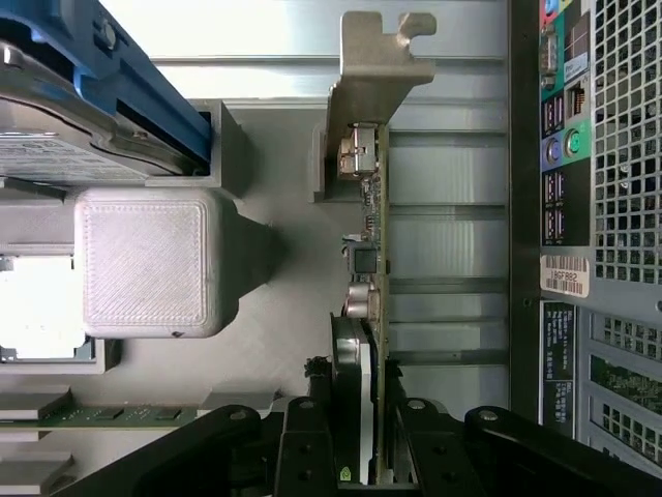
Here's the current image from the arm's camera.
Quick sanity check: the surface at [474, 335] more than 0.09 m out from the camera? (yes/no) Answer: Yes.
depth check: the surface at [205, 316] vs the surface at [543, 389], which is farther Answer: Looking at the surface at [205, 316] and the surface at [543, 389], the one further back is the surface at [543, 389].
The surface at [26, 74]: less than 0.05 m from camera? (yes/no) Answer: No.
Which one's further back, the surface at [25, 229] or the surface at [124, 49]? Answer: Of the two, the surface at [25, 229] and the surface at [124, 49], the farther is the surface at [25, 229].
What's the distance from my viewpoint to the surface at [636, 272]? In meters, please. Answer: The distance from the camera to the surface at [636, 272] is 0.143 m.
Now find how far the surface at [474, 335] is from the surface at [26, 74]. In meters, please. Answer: The straight-line distance between the surface at [26, 74] and the surface at [474, 335] is 0.216 m.
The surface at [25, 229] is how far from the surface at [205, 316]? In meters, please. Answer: From the surface at [205, 316] to the surface at [25, 229] it is 0.194 m.
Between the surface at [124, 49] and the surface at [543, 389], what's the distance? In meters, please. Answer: Between the surface at [124, 49] and the surface at [543, 389], the distance is 0.227 m.
